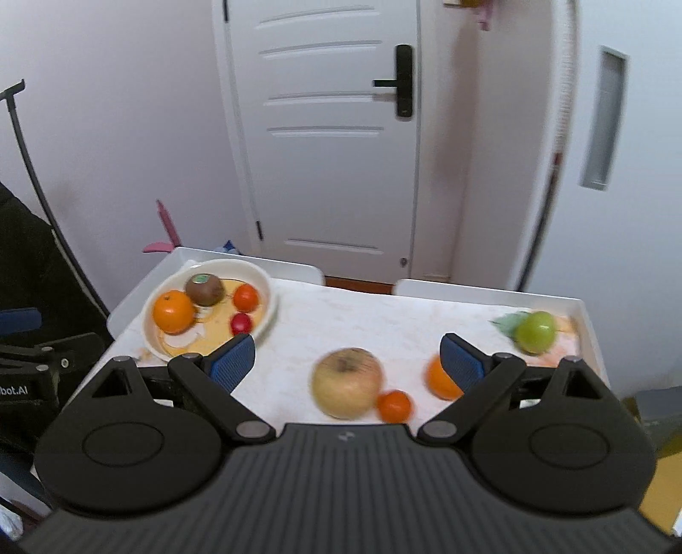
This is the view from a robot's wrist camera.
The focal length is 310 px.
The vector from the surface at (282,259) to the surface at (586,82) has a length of 154 centimeters.
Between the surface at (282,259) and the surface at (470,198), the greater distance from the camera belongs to the surface at (282,259).
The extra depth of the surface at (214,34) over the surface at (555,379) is 91 centimeters.
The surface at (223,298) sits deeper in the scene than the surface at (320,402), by 16 centimeters.
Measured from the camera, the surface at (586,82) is 25 centimeters away.
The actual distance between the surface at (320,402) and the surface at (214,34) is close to 138 centimeters.
